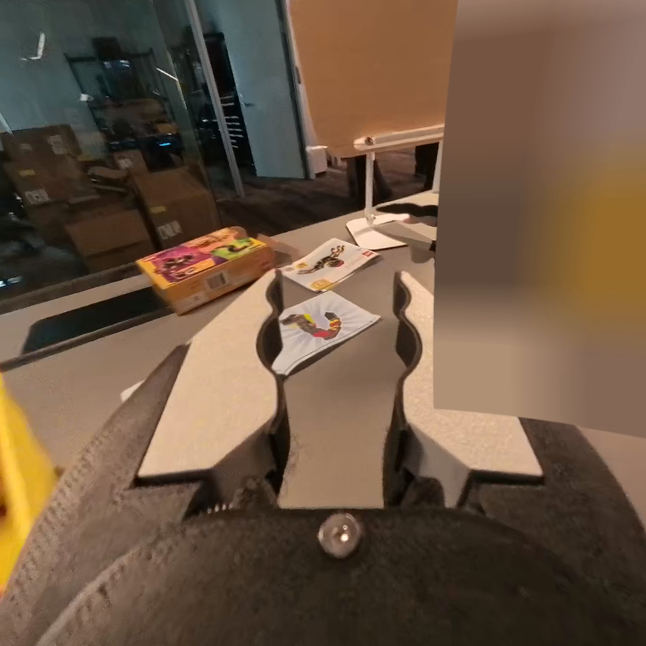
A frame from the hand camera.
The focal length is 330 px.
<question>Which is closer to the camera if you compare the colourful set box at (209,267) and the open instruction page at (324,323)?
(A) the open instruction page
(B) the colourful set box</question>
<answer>A</answer>
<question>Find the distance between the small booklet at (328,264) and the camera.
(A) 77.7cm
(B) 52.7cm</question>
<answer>B</answer>
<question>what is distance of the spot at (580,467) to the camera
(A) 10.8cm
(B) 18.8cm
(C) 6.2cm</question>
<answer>C</answer>
